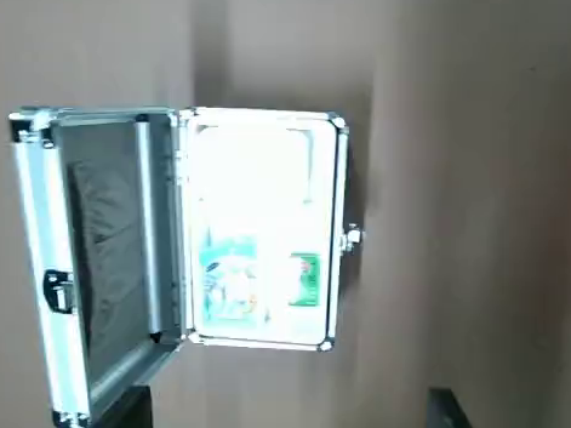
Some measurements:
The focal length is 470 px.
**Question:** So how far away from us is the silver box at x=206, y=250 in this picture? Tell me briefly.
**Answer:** It's 509 millimeters away.

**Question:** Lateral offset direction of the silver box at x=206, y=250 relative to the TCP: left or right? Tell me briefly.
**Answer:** Left, that's it.

